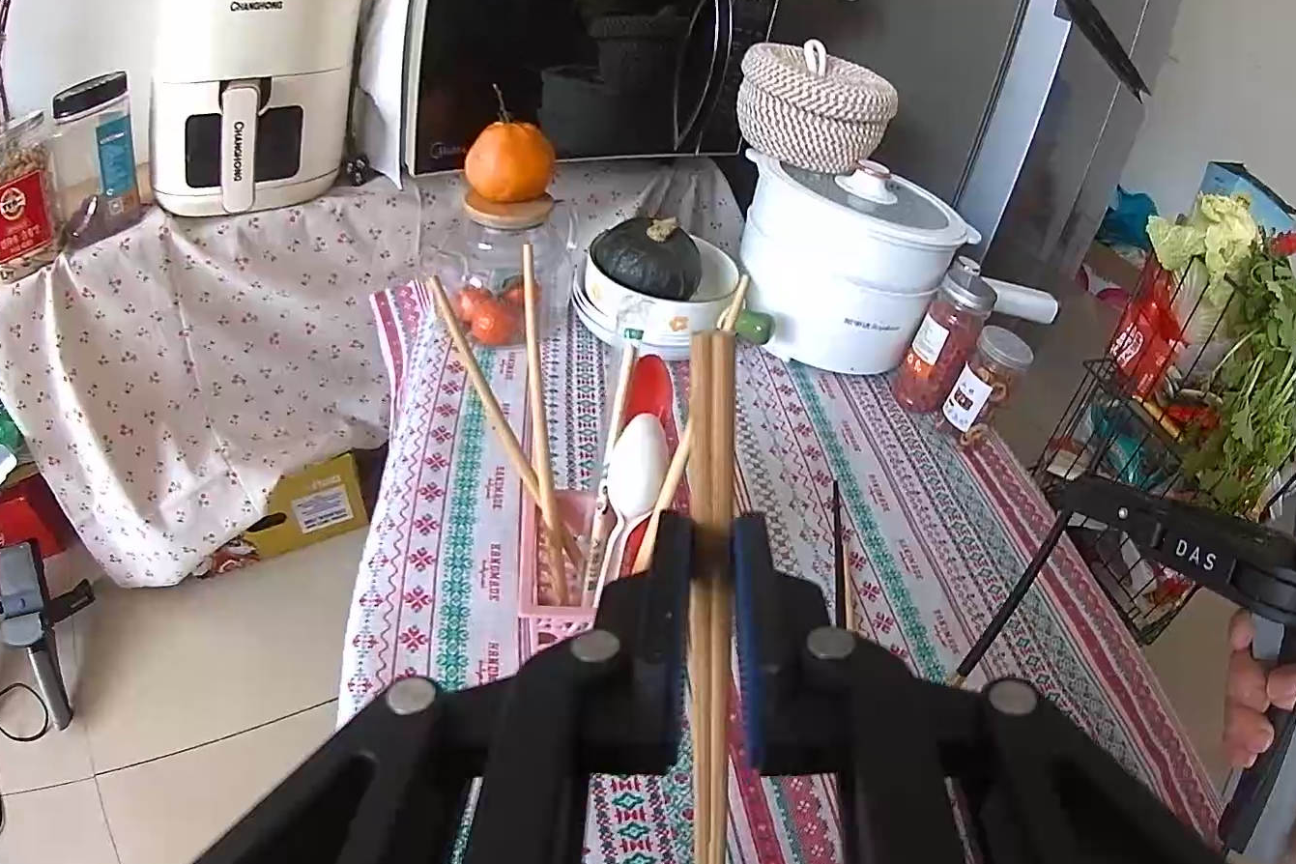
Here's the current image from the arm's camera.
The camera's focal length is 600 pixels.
Which one would be too big for the other's tight-fitting case, the dark green squash or the white cooking pot at (845,259)?
[A] the white cooking pot [B] the dark green squash

A

Is the white cooking pot at (845,259) neither right of the centre nor in the exact middle of the photo?
[A] yes [B] no

B

Which one is the better candidate to cover up the other by being placed over it, the dark green squash or the white cooking pot at (845,259)?
[A] the white cooking pot [B] the dark green squash

A

To get the white cooking pot at (845,259) centred in the shot as soon as possible, should the camera turn right or left?
[A] right [B] left

A

